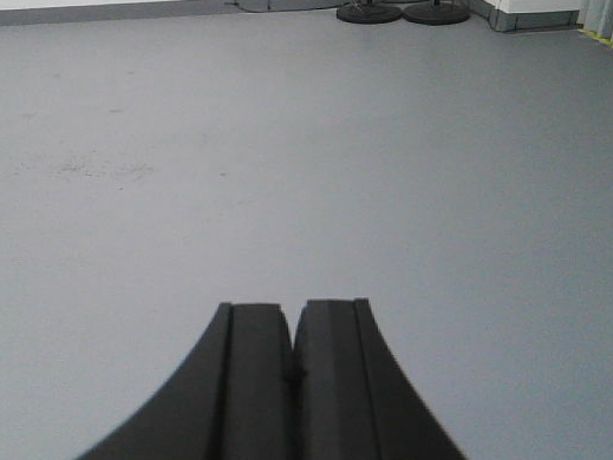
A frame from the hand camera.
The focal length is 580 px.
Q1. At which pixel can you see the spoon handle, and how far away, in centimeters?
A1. No spoon handle in view, so I can't say.

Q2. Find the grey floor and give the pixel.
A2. (282,150)

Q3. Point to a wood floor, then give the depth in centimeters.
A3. I can't spot any wood floor.

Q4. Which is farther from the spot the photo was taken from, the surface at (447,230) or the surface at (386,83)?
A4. the surface at (386,83)

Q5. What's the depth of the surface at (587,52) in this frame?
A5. about 283 centimeters

